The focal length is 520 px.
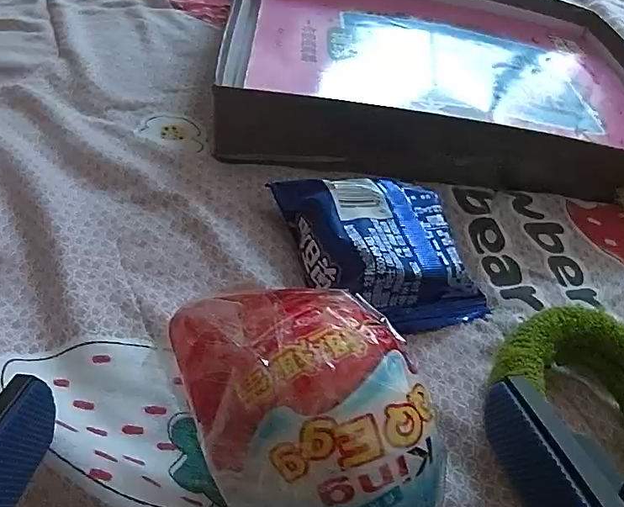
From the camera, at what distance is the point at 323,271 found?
18.0cm

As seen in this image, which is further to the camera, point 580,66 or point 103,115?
point 580,66

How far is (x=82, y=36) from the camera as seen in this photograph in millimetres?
281

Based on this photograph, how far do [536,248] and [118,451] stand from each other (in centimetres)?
18.6

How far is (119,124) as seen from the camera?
22.7cm

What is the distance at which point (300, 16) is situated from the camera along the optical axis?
13.03 inches

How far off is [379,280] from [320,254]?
0.078 ft

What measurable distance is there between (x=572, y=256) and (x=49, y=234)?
217 millimetres

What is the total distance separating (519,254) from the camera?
0.702 ft

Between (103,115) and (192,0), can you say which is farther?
(192,0)

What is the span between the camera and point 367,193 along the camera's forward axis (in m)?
0.194

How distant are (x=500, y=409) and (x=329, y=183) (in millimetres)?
109

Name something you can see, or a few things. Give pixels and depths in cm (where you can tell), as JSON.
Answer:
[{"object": "blue snack packet", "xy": [374, 250], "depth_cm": 17.4}, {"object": "green fuzzy ring", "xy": [597, 376]}]

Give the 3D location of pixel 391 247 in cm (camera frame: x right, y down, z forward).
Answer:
(2.7, -0.2, 17.8)

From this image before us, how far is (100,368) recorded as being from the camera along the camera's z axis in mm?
139

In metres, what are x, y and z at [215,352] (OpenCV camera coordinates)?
(-0.021, 0.022, 0.110)

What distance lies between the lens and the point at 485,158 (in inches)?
9.08

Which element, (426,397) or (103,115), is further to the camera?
(103,115)
